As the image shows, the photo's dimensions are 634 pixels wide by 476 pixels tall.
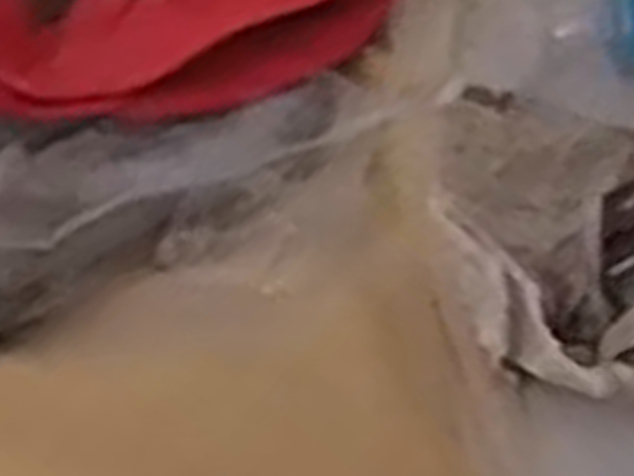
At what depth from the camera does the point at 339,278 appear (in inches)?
37.70

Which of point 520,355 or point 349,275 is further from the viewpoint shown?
point 349,275

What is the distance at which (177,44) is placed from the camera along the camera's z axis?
103.6 centimetres

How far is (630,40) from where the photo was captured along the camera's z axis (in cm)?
106.7

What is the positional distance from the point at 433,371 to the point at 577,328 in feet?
0.244

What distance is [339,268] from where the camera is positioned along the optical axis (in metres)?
0.963

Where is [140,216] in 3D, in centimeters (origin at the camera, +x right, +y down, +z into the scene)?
(-9.6, -1.2, 99.8)

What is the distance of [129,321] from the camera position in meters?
0.949

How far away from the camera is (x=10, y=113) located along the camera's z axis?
1.046 metres

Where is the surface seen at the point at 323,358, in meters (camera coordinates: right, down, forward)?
(0.003, 0.059, 0.889)

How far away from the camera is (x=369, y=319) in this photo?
93.1 cm

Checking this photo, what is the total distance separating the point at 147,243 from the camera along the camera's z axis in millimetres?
1004

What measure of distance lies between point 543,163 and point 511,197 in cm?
2.4

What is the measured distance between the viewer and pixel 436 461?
86.0cm

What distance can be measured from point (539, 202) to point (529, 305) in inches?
3.85

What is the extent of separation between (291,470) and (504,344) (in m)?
0.119

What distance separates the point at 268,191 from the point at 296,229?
37 mm

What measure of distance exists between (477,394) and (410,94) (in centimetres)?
24.9

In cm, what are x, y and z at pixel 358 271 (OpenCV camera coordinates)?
(2.2, 1.8, 96.2)

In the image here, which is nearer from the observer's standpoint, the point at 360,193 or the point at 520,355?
the point at 520,355
